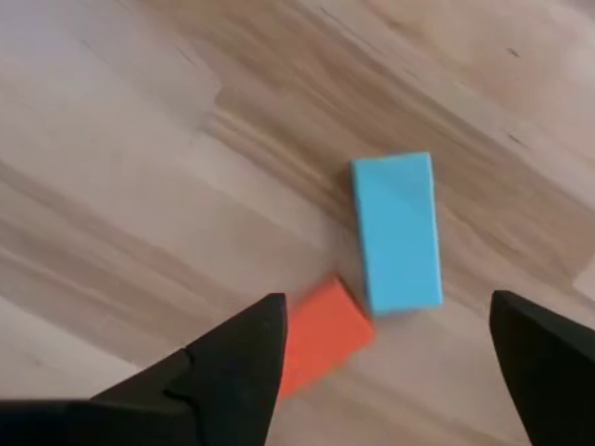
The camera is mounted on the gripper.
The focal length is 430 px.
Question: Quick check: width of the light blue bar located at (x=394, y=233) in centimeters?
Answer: Looks like 3.0 cm.

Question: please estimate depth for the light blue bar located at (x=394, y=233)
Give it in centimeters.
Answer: Somewhere near 17.0 cm.

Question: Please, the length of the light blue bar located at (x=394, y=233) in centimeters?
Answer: Maybe 6.1 cm.

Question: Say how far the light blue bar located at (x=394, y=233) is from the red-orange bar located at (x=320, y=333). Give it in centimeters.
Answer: The distance is about 5.1 cm.

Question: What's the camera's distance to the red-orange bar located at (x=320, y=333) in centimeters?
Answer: 17.6 cm or so.

